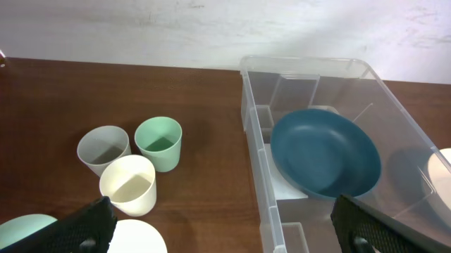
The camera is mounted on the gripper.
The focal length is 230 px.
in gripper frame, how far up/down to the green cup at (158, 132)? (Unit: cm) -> Shift 12.3 centimeters down.
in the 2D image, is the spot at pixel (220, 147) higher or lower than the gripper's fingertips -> The spot at pixel (220, 147) is higher in the 2D image.
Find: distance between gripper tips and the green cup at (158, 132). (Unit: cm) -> 35.0 centimeters in a straight line.
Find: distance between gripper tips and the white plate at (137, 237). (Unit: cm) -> 29.2 centimeters in a straight line.
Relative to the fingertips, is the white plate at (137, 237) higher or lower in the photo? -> The white plate at (137, 237) is lower in the photo.
